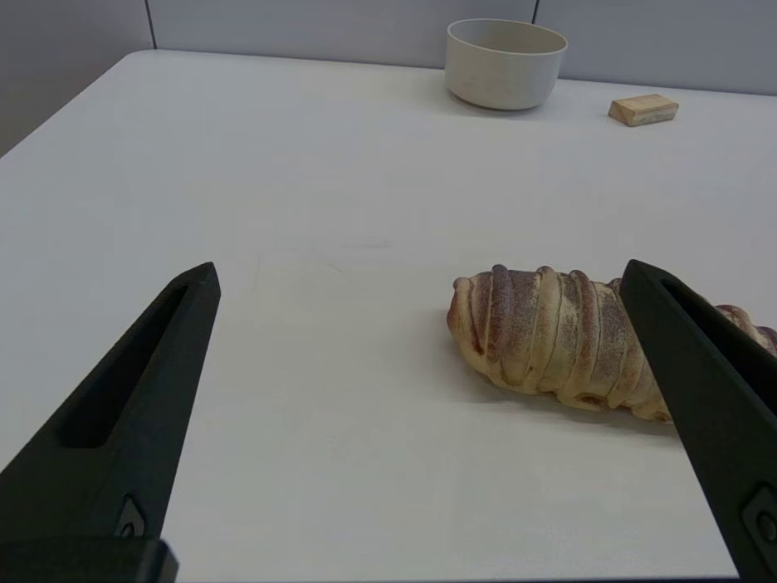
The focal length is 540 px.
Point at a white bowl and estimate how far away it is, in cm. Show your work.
Location: (502, 53)
Edge pixels: (446, 60), (559, 68)
Span in the image = sqrt((559 - 446)^2 + (68 - 60)^2) = 113 px
Real span: about 10.1 cm
Depth = focal length * real span / span in the image = 540 * 10.1 / 113 = 48.3 cm
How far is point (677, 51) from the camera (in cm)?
56.7
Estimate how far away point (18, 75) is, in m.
0.594
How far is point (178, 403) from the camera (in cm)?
9.4
